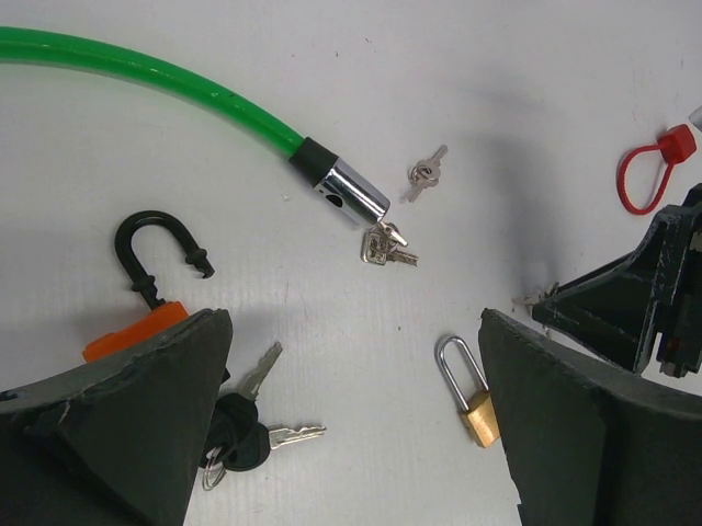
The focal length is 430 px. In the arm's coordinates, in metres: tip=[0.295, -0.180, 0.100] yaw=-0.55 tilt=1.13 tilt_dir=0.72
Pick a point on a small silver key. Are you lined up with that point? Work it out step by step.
Small silver key: pixel (249, 388)
Spot straight below the gripper: (267, 325)
Offset right in the image ≈ -0.008 m
Offset up in the image ≈ -0.031 m
Image right, in the arm's axes = (cos(yaw), sin(yaw)) = (cos(-0.55), sin(-0.55)) = (0.853, -0.523)
Image up, in the arm's axes = (-sin(yaw), cos(yaw)) = (0.523, 0.853)
Move = offset right * image right + offset up * image up = -0.008 * (0.853, -0.523) + (-0.031) * (0.523, 0.853) = (-0.023, -0.022) m
New position = tip + move = (0.295, -0.180) + (-0.023, -0.022) = (0.272, -0.202) m
Distance to move = sqrt((-0.023)^2 + (-0.022)^2) = 0.032 m
Lined up (within 0.02 m)? 0.032 >= 0.02, so no
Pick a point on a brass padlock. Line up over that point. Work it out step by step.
Brass padlock: pixel (478, 416)
Spot straight below the gripper: (267, 325)
Offset right in the image ≈ 0.139 m
Offset up in the image ≈ -0.054 m
Image right, in the arm's axes = (cos(yaw), sin(yaw)) = (cos(-0.55), sin(-0.55)) = (0.853, -0.523)
Image up, in the arm's axes = (-sin(yaw), cos(yaw)) = (0.523, 0.853)
Move = offset right * image right + offset up * image up = 0.139 * (0.853, -0.523) + (-0.054) * (0.523, 0.853) = (0.090, -0.119) m
New position = tip + move = (0.295, -0.180) + (0.090, -0.119) = (0.385, -0.299) m
Distance to move = sqrt(0.090^2 + (-0.119)^2) = 0.149 m
Lined up before moving (within 0.02 m)? 0.149 >= 0.02, so no
